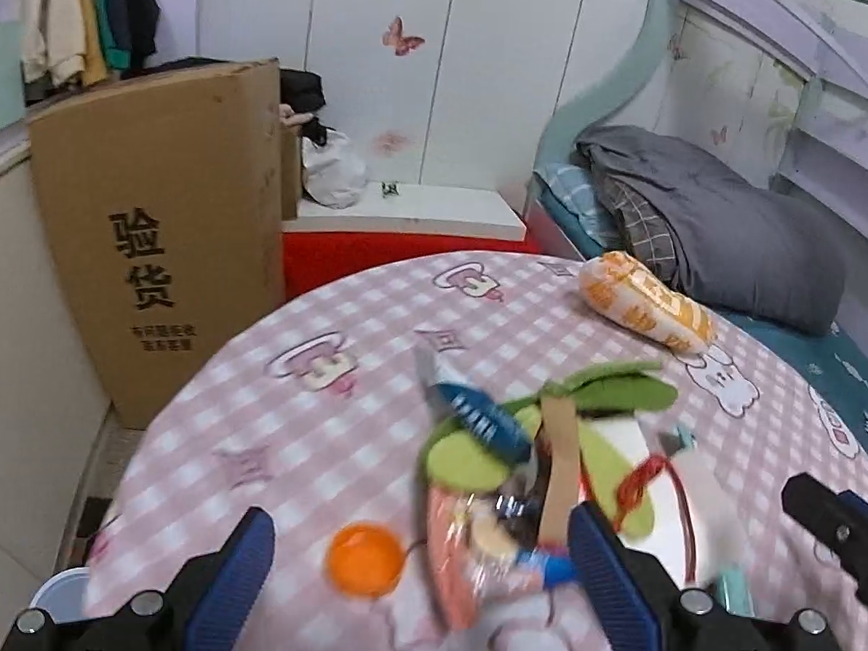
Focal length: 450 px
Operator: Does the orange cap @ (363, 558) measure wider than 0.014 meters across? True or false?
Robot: True.
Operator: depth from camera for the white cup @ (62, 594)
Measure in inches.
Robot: Maybe 19.7 inches.
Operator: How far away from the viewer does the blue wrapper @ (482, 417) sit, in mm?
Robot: 198 millimeters from the camera.
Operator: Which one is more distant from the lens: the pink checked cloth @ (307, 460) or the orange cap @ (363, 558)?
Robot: The pink checked cloth is deeper.
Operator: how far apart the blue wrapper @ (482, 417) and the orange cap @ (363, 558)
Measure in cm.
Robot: I'd say 8.0 centimeters.
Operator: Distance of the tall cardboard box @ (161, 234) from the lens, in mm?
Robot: Estimated at 675 millimeters.
